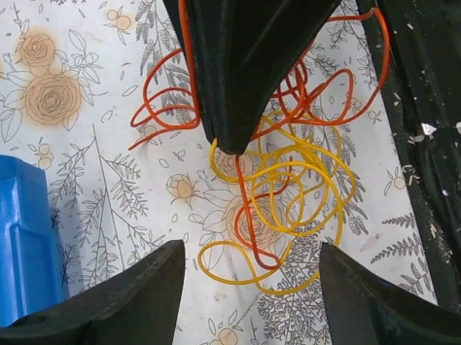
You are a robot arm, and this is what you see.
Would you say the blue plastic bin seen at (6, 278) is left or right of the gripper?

Left.

